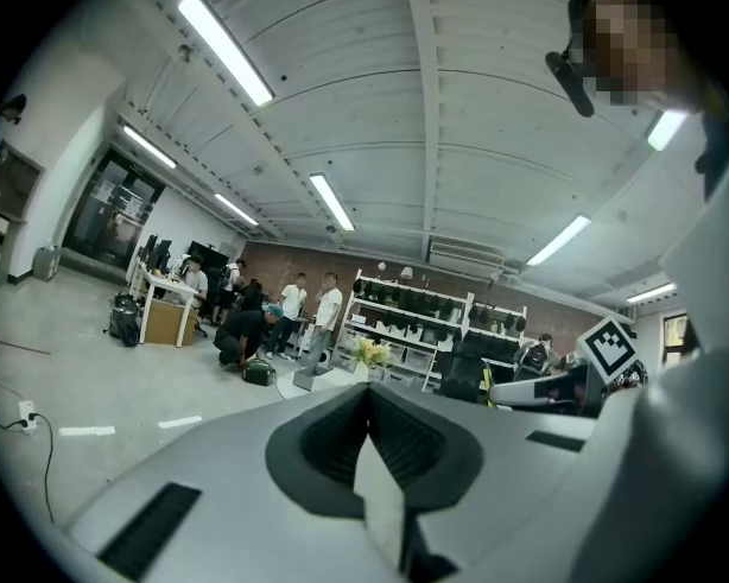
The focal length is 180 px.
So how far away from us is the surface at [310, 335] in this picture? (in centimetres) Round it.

about 337 cm

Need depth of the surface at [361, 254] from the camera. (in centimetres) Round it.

about 409 cm

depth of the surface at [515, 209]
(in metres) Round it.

about 1.82 m

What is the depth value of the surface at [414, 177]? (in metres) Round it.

about 2.00 m

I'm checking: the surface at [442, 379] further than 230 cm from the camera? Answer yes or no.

no

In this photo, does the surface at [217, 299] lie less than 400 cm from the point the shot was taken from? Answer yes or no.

yes

